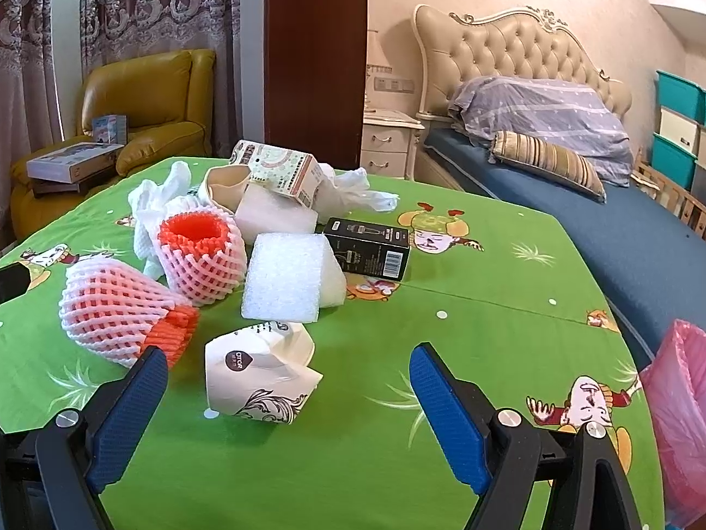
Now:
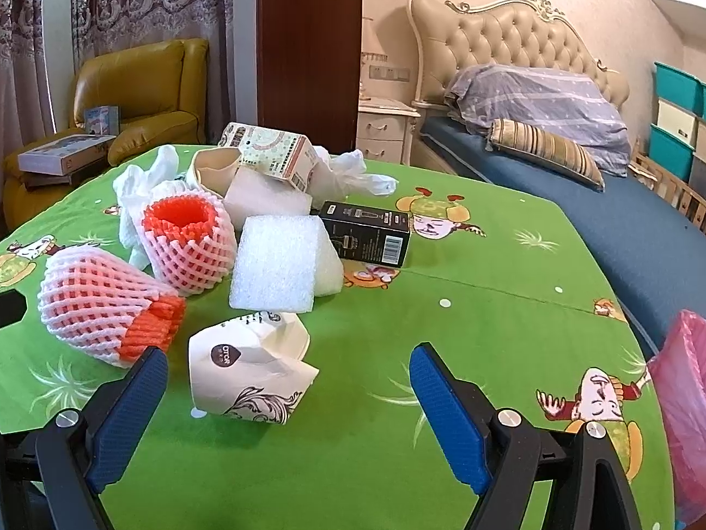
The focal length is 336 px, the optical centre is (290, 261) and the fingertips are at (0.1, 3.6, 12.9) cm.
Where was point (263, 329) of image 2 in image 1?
[273, 337]
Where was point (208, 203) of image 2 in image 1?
[221, 219]
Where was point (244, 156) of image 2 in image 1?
[254, 173]
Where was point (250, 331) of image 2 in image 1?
[261, 339]
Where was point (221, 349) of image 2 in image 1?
[234, 355]
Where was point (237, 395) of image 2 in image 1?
[248, 397]
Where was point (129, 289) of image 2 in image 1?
[146, 298]
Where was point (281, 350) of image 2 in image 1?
[288, 357]
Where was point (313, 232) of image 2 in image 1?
[318, 250]
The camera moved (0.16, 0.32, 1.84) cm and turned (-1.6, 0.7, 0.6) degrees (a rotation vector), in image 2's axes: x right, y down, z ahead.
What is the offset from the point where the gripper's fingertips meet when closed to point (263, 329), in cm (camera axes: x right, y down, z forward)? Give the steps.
Match in image 1: (273, 337)
Lens distortion: small
Corrected for the turn = (273, 337) rotated by (1.6, -0.7, -0.6) degrees = (270, 327)
Parallax in x = 270 − 263 = 7 px, too small to triangulate
Estimated depth ≈ 17.9 cm
Right of the camera = (x − centre x) × depth / focal length = (263 − 290) × 17.9 / 336 = -1.4 cm
Down from the camera = (y − centre y) × depth / focal length = (329 − 261) × 17.9 / 336 = 3.6 cm
Offset = (right, down, depth) − fingertips = (-1.4, 3.6, 17.9) − (0.1, 3.6, 12.9) = (-1.5, 0.0, 5.0) cm
Is that point where the fingertips would close? no
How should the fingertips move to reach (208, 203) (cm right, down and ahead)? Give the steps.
Match in image 1: (221, 219)
Lens distortion: small
Corrected for the turn = (221, 219) rotated by (1.6, -0.7, -0.6) degrees = (216, 210)
Parallax in x = 216 − 208 = 8 px, too small to triangulate
Estimated depth ≈ 24.7 cm
Right of the camera ≈ -6.3 cm
Down from the camera ≈ -4.4 cm
Offset = (right, down, depth) − fingertips = (-6.3, -4.4, 24.7) − (0.1, 3.6, 12.9) = (-6.4, -8.0, 11.8) cm
Is that point where the fingertips would close? no
